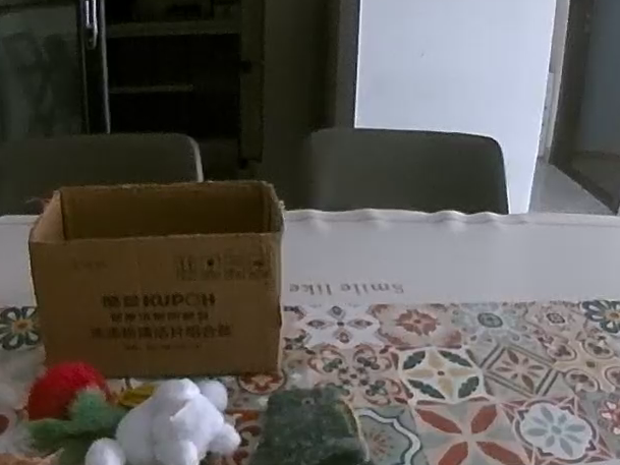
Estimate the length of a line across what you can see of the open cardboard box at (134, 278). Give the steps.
Actual size: about 22.9 cm
Opposite edges: (32, 278), (281, 278)
Size in the image = 281 - 32 = 249 px
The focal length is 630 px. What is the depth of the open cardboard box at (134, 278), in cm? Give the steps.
Depth = focal length * actual size / size in the image = 630 * 22.9 / 249 = 57.9 cm
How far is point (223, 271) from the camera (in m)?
0.557
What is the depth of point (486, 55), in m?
1.675
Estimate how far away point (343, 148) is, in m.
1.044
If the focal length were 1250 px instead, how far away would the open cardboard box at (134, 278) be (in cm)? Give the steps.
Depth = focal length * actual size / size in the image = 1250 * 22.9 / 249 = 115.0 cm
